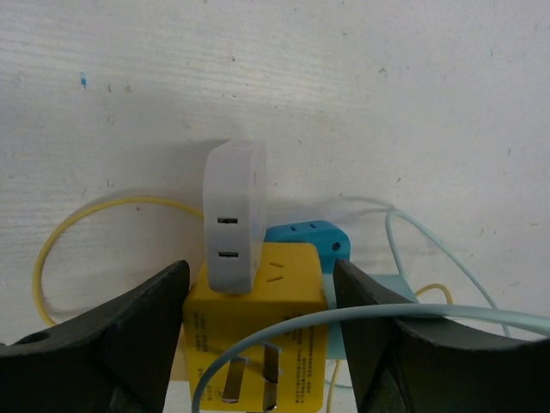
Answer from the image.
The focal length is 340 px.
(1) is point (260, 68) further away than 0.2 m from cam
Reply YES or NO.
Solution: NO
(2) How far back from the lens is point (66, 135)? Roughly is fine.
Solution: 0.15 m
(3) distance point (194, 172) and point (248, 17)
Roughly is fine.
Solution: 0.08 m
(4) Checking: how far is point (248, 17) from my camera right now? Roughly is fine.
Solution: 0.16 m
(5) Not the pixel distance, the real one: how far is point (411, 279) from point (208, 108)? Roughly is fine.
Solution: 0.19 m
